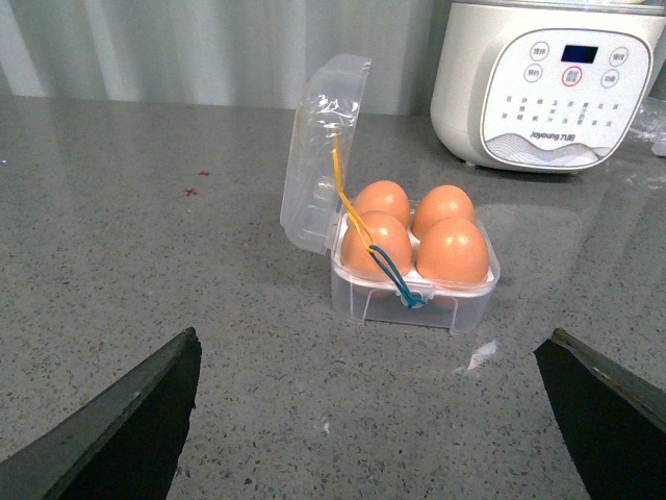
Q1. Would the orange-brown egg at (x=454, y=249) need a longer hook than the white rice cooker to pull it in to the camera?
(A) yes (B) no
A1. (B)

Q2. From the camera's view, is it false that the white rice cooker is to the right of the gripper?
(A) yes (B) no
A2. (B)

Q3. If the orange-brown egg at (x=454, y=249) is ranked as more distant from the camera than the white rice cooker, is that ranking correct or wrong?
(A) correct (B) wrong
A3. (B)

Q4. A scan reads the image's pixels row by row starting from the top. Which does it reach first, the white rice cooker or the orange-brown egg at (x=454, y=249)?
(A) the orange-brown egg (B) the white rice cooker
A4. (B)

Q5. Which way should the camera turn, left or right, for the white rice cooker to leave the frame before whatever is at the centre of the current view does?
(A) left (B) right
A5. (A)

